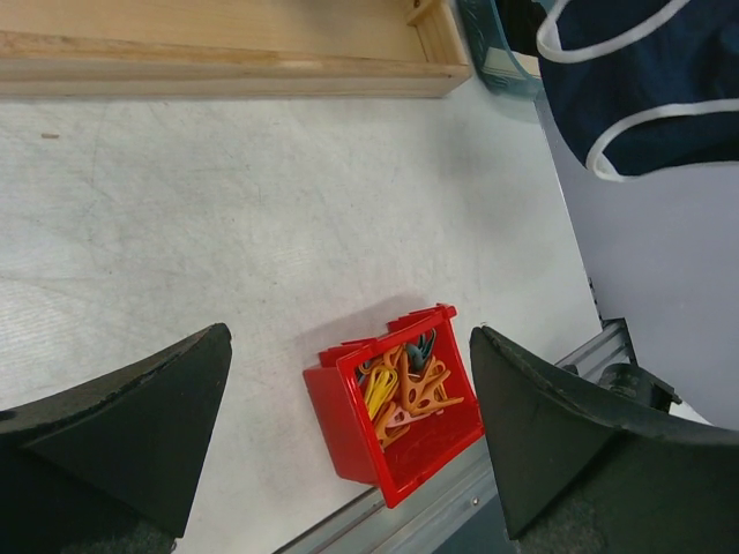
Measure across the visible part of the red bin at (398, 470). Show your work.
Physical size ≈ 12.1 cm
Edge pixels: (377, 337), (425, 481)
Apparent size = √((425 − 377)² + (481 − 337)²) = 152 px
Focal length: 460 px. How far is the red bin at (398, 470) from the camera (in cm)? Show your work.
Distance = focal length × physical size / apparent size = 460 × 12.1 / 152 = 36.6 cm
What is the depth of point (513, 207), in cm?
66.5
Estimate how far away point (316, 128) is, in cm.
46.4
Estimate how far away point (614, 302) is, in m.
0.81
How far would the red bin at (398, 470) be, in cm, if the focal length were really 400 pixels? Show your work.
Distance = focal length × physical size / apparent size = 400 × 12.1 / 152 = 31.8 cm
